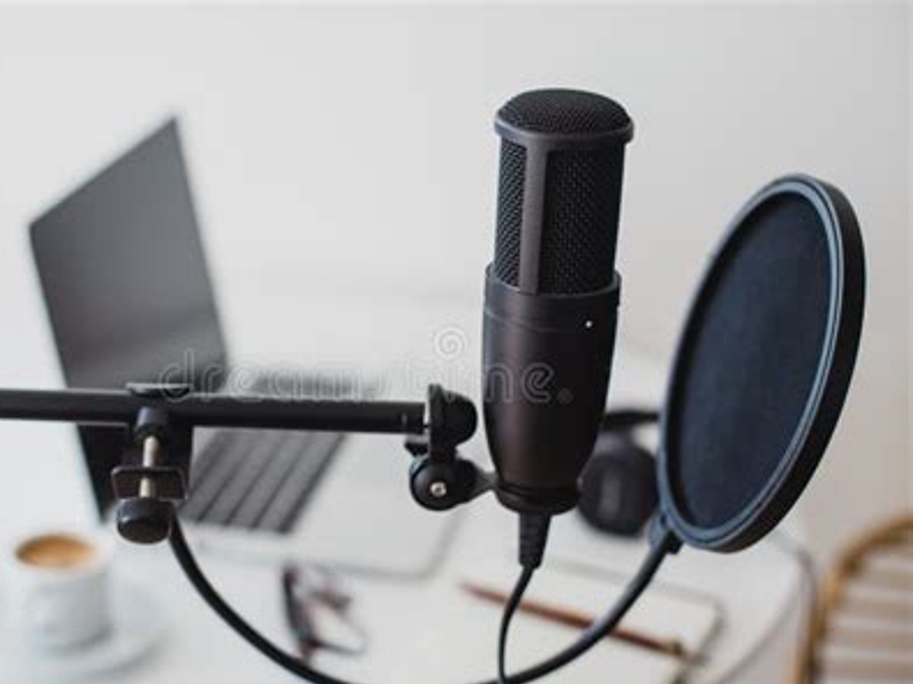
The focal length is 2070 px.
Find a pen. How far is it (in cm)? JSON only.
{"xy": [579, 620], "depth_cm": 119.5}
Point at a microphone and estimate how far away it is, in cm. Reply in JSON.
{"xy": [553, 292], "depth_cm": 86.5}
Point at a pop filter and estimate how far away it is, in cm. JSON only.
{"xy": [761, 366], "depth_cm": 95.0}
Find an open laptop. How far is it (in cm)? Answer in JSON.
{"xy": [183, 338], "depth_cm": 140.6}
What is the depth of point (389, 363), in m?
1.56
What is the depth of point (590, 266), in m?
0.86
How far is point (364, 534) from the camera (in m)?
1.30
